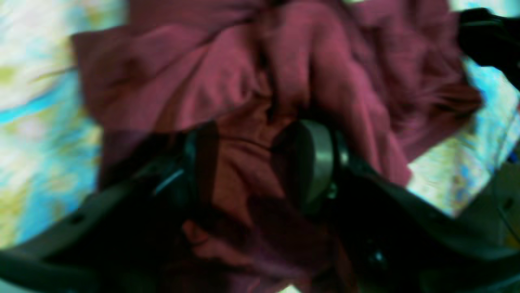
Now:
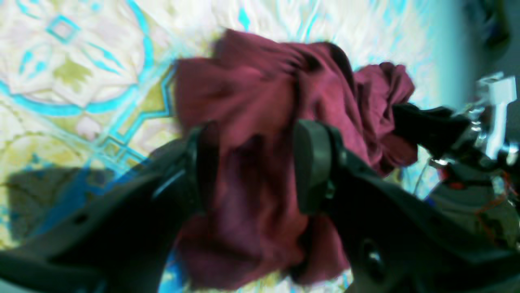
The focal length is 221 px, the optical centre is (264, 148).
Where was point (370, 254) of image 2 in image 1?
on the gripper
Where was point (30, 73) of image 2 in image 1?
out of view
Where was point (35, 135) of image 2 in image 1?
out of view
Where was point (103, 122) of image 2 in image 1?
[42, 122]
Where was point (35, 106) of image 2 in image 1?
out of view
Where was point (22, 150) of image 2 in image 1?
out of view
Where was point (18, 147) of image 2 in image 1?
out of view
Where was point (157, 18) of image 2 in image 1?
out of view
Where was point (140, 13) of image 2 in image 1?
out of view
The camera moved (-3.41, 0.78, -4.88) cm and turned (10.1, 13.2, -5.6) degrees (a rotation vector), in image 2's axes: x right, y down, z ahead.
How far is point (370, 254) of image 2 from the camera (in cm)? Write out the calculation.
In image 1: it moves with the camera, so can't triangulate
Depth ≈ 7.1 cm
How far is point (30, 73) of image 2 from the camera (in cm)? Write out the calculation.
In image 1: out of view, so can't triangulate
Depth ≈ 10.9 cm
